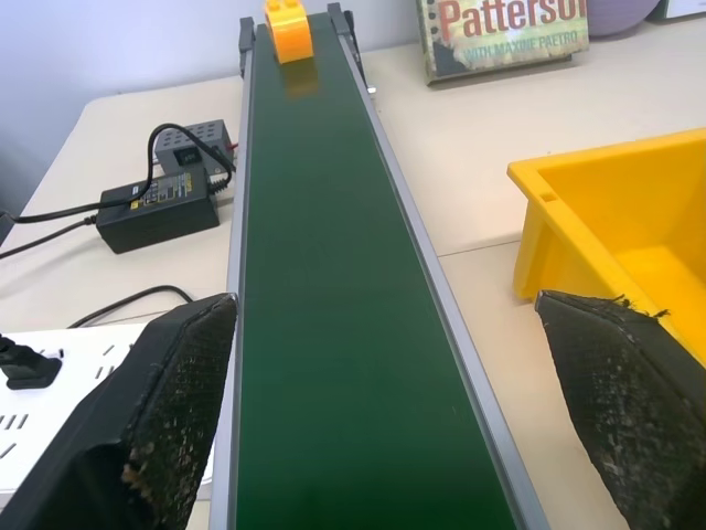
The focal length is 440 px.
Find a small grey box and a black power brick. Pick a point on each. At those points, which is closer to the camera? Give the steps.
Small grey box: pixel (174, 151), depth ~ 38.4 cm
Black power brick: pixel (178, 207), depth ~ 32.9 cm
Compare the depths: 32.9 < 38.4
Answer: black power brick
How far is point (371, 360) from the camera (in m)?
0.166
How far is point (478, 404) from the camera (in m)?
0.148
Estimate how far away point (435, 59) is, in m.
0.448
